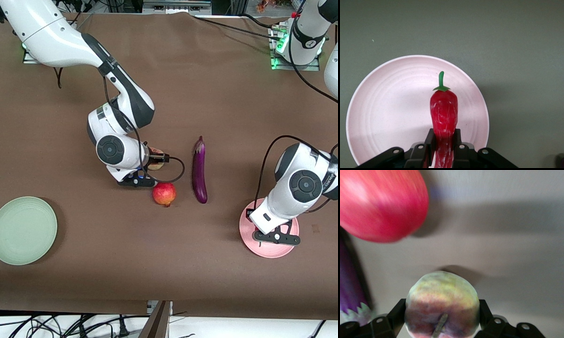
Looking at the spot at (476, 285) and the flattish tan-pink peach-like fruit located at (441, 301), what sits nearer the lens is the flattish tan-pink peach-like fruit located at (441, 301).
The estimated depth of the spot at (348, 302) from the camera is 7.9 inches.
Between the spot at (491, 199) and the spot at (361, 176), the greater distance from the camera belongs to the spot at (491, 199).
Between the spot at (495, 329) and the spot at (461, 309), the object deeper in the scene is the spot at (461, 309).
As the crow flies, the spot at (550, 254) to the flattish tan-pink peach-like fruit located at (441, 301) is 4.9 inches.
